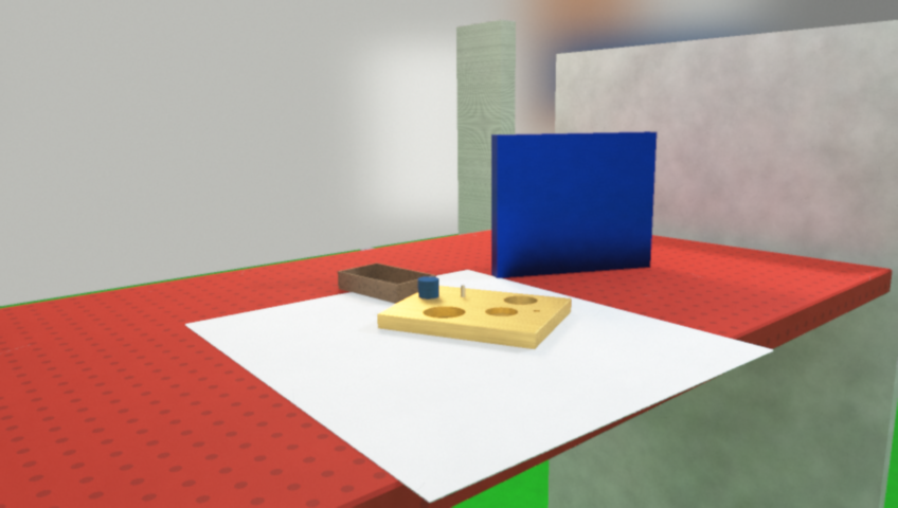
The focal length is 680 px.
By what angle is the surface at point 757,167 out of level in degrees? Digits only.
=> 90
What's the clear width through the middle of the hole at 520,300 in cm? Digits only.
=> 3.1
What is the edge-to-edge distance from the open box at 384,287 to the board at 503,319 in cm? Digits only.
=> 0.8
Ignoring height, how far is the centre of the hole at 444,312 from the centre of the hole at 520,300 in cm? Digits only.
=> 7.8
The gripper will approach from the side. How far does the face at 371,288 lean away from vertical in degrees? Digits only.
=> 0
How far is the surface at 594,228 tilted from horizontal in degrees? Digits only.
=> 90
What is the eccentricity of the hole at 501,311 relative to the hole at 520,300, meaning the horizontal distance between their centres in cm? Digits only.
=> 4.1
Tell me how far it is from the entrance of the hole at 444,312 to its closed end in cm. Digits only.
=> 1.0
